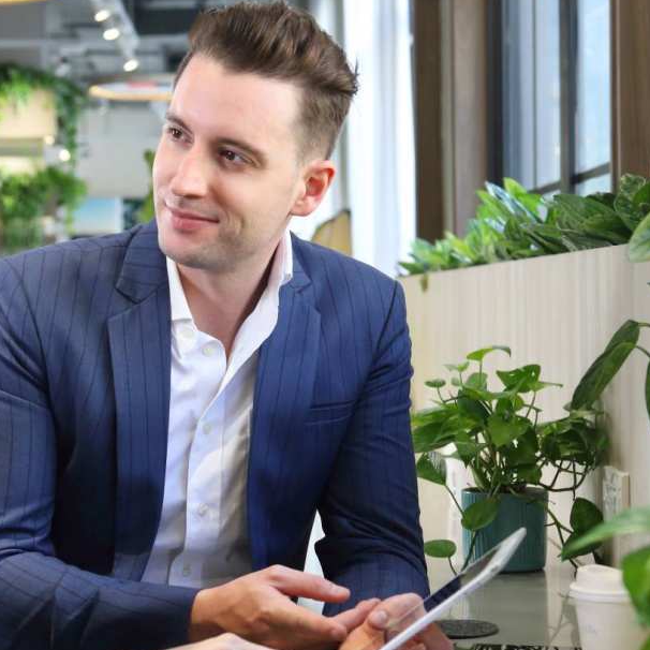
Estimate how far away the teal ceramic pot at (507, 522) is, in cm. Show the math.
Endpoints: (507, 492), (507, 574)
True size ≈ 12.4 cm
Size in pixels = 574 - 492 = 82 px
Focal length ≈ 1430 px
Distance = focal length × true size / size in pixels = 1430 × 12.4 / 82 = 216.2 cm
